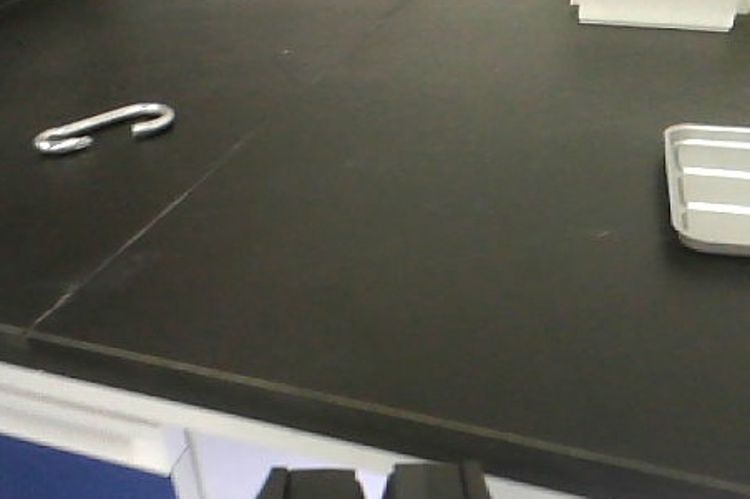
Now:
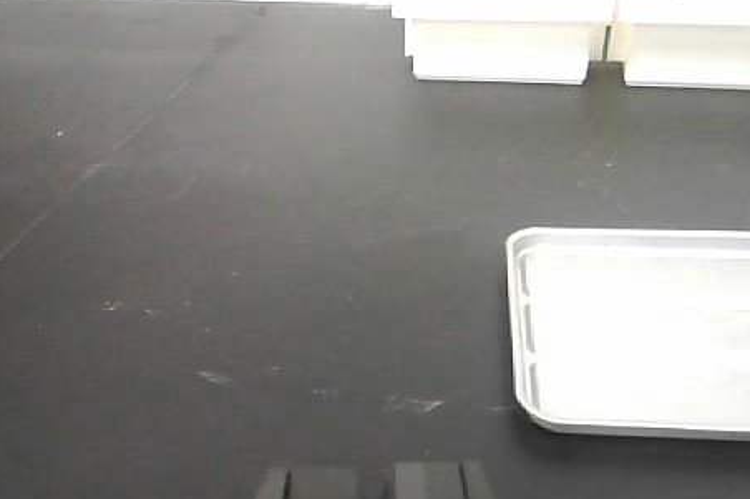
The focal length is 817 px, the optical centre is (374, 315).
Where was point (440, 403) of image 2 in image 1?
[608, 233]
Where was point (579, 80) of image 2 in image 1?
[727, 28]
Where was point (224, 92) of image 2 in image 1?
[414, 27]
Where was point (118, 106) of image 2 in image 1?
[329, 35]
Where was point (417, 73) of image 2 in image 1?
[581, 18]
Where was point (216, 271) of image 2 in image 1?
[425, 145]
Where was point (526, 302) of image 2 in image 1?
[679, 175]
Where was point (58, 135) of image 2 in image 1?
[285, 52]
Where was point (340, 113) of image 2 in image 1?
[515, 46]
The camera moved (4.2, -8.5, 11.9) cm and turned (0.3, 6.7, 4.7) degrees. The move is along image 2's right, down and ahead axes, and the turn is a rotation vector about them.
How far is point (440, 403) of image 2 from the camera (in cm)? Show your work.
In image 1: (608, 233)
Lens distortion: small
Without the rotation = (608, 233) rotated by (-0.3, -6.7, -4.7) degrees = (500, 225)
Disparity in y = 225 - 403 = -178 px
Pixels from centre = 225 - 315 = -90 px
Depth = (focal length * move down - pixels from centre * move ahead) / disparity = (817 * (-8.5) - (-90) * 11.9) / (-178) = (-6944.5 - (-1071)) / (-178) = -5873.5 / (-178) = 33.0 cm
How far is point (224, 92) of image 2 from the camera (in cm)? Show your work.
In image 1: (414, 27)
Lens distortion: small
Without the rotation = (414, 27) rotated by (-0.3, -6.7, -4.7) degrees = (295, 33)
Disparity in x = 295 - 224 = 71 px
Pixels from centre = 295 - 374 = -79 px
Depth = (focal length * move right - pixels from centre * move ahead) / disparity = (817 * 4.2 - (-79) * 11.9) / 71 = (3431.4 - (-940.1)) / 71 = 4371.5 / 71 = 61.6 cm
